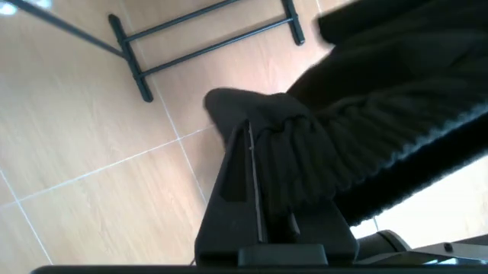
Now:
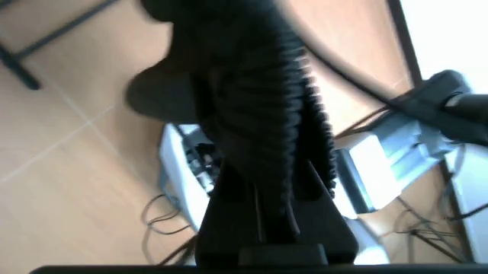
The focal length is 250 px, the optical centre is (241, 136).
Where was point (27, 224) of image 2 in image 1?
[102, 214]
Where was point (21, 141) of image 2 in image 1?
[123, 142]
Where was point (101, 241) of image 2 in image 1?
[153, 251]
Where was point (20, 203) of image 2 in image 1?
[103, 193]
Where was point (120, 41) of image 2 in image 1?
[226, 75]
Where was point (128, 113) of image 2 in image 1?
[213, 141]
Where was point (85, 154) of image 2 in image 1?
[167, 166]
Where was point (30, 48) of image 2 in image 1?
[155, 68]
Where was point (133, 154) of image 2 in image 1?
[206, 178]
